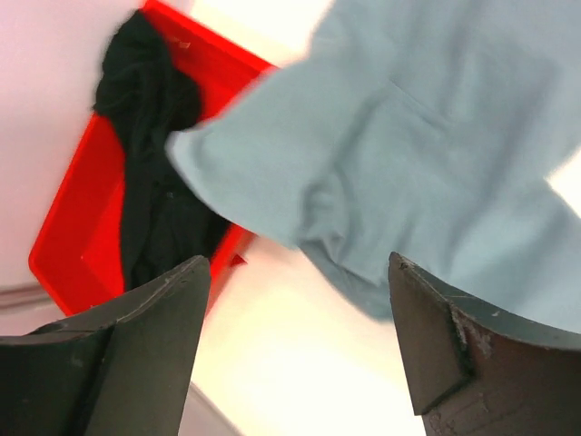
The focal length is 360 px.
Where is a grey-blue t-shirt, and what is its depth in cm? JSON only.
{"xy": [436, 154], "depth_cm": 37.0}
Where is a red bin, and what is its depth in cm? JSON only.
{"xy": [73, 236], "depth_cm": 55.7}
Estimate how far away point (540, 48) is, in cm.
33.1
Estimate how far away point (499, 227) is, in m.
0.35
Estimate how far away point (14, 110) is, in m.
0.43
